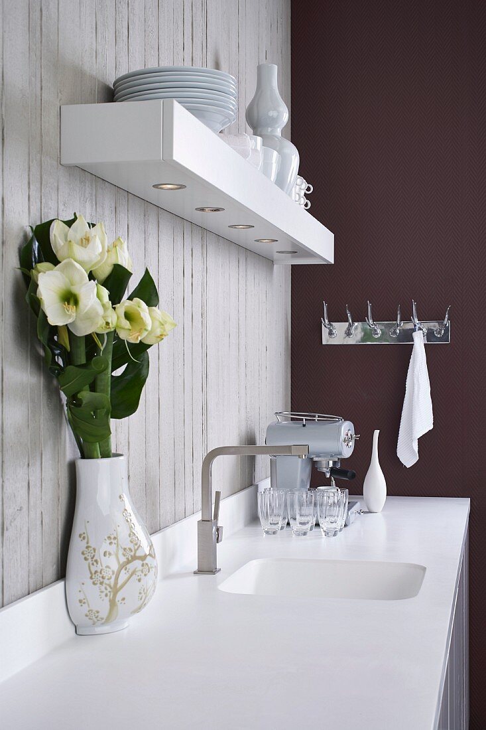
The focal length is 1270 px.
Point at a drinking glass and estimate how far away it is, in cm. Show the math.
Pixel: (343, 508)
Opposite edges: (340, 531), (345, 489)
Apparent span = √((345 - 340)² + (531 - 489)²) = 42 px
Actual span ≈ 10.7 cm
Depth = focal length × actual span / apparent span = 1270 × 10.7 / 42 = 323.5 cm
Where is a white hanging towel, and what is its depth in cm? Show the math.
Pixel: (415, 403)
Opposite edges: (409, 465), (421, 330)
Apparent span = √((421 - 409)² + (465 - 330)²) = 136 px
Actual span ≈ 41.9 cm
Depth = focal length × actual span / apparent span = 1270 × 41.9 / 136 = 391.3 cm
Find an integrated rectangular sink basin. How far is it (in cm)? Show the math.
Pixel: (327, 579)
Opposite edges: (223, 581), (422, 579)
Apparent span = √((422 - 223)² + (581 - 579)²) = 199 px
Actual span ≈ 45.5 cm
Depth = focal length × actual span / apparent span = 1270 × 45.5 / 199 = 290.4 cm
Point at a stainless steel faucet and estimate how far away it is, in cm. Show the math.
Pixel: (209, 519)
Opposite edges: (194, 571), (256, 446)
Apparent span = √((256 - 194)² + (571 - 446)²) = 140 px
Actual span ≈ 31.0 cm
Depth = focal length × actual span / apparent span = 1270 × 31.0 / 140 = 281.2 cm
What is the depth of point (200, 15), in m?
3.11
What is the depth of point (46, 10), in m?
2.33
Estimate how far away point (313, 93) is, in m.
4.16
